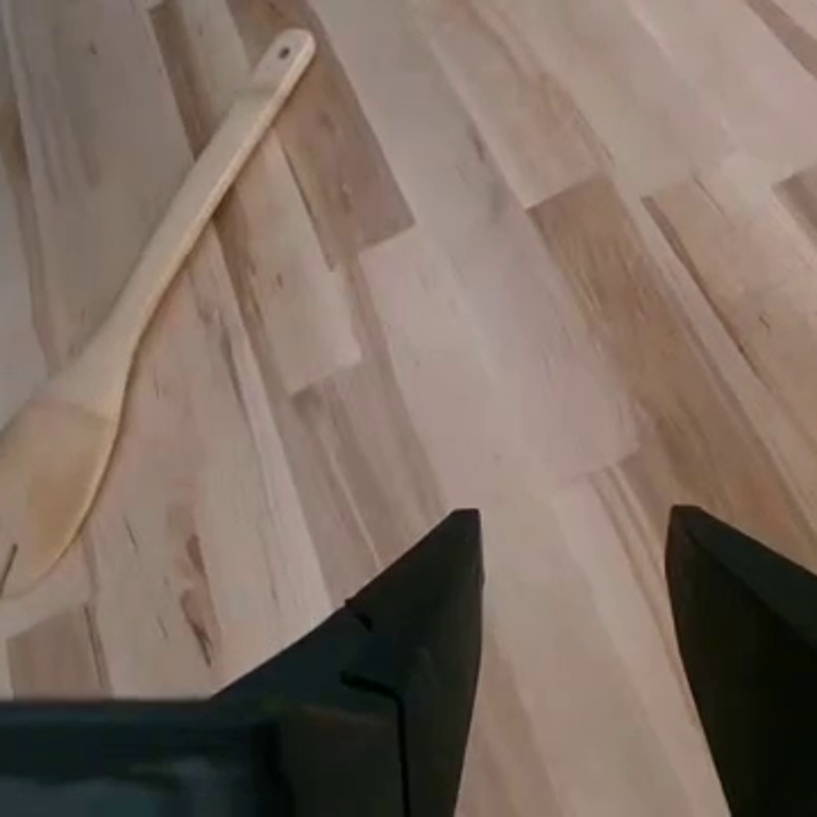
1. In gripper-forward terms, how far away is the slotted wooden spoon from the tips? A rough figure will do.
18 centimetres
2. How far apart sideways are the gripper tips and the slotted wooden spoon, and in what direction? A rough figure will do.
21 centimetres left
